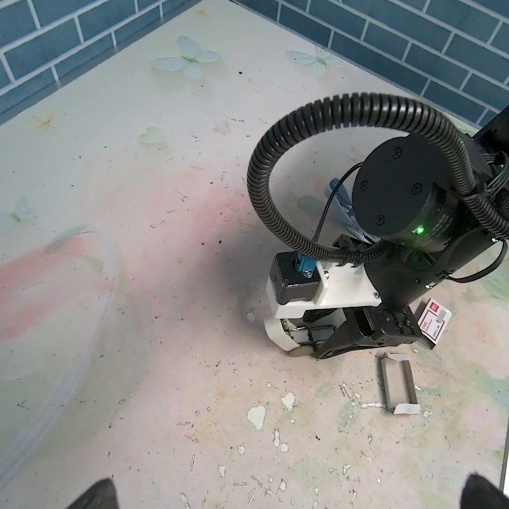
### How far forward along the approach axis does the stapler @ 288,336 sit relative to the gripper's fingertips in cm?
22.4 cm

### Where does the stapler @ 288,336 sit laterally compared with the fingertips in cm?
right by 0.5 cm

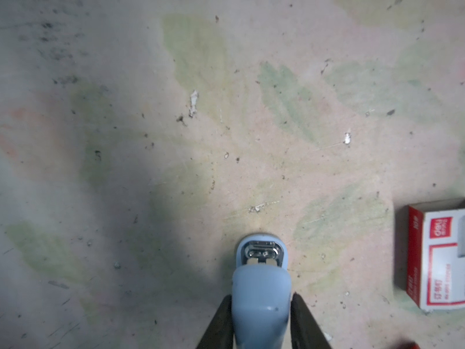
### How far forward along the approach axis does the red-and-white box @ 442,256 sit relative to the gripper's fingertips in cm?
1.1 cm

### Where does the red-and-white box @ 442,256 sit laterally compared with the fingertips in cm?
right by 9.1 cm

